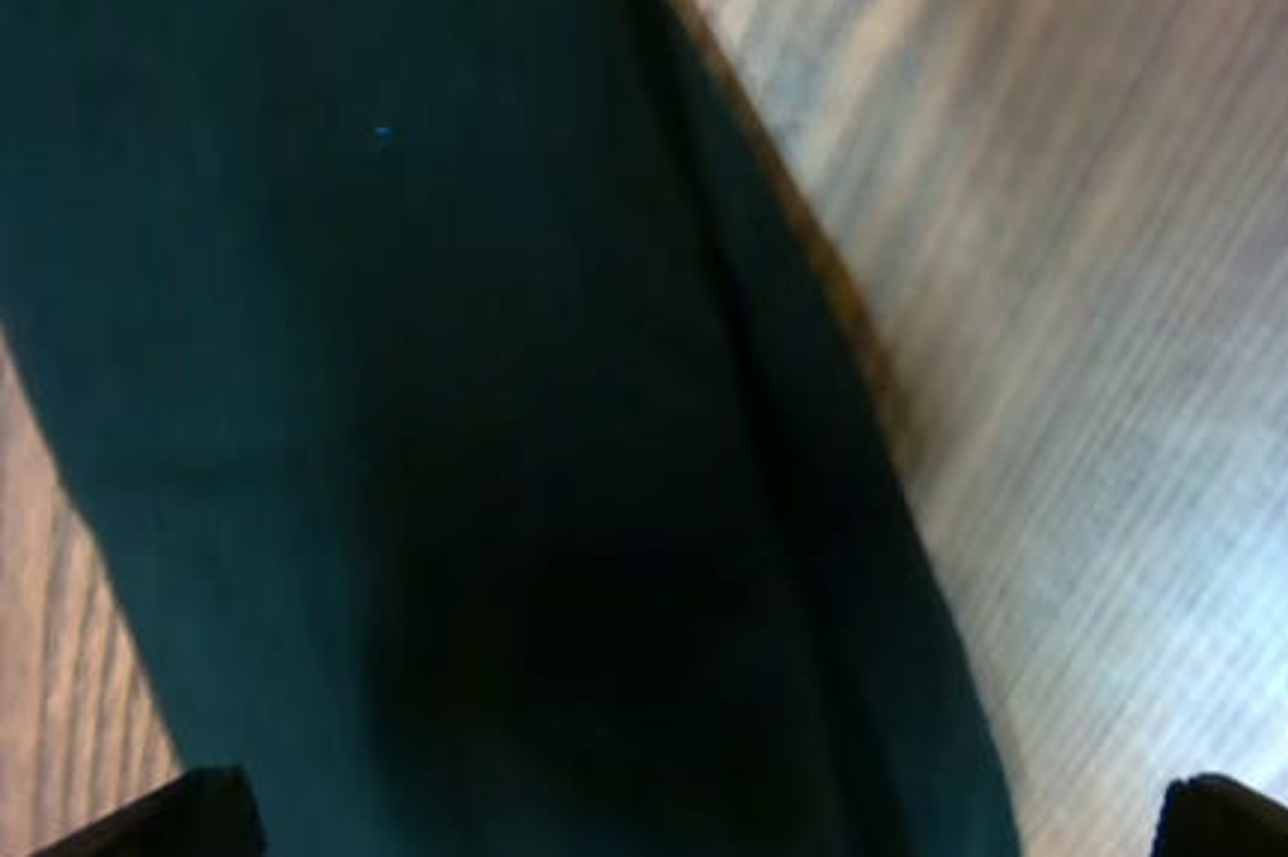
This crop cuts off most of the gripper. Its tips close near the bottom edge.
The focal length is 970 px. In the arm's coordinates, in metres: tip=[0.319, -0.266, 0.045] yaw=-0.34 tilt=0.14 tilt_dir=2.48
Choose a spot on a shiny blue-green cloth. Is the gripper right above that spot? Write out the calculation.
Shiny blue-green cloth: at (432, 355)
Spot straight below the gripper: (748, 593)
Error right in the image ≈ -0.044 m
Error up in the image ≈ 0.032 m
Image right, in the arm's axes = (cos(yaw), sin(yaw)) = (cos(-0.34), sin(-0.34)) = (0.943, -0.333)
Image up, in the arm's axes = (-sin(yaw), cos(yaw)) = (0.333, 0.943)
Move = error right × image right + error up × image up = -0.044 × (0.943, -0.333) + 0.032 × (0.333, 0.943) = (-0.031, 0.045) m
Target = tip + move = (0.319, -0.266) + (-0.031, 0.045) = (0.288, -0.221) m
Distance to move = √((-0.031)² + 0.045²) = 0.055 m
Lined up (within 0.02 m)? 0.055 ≥ 0.02, so no
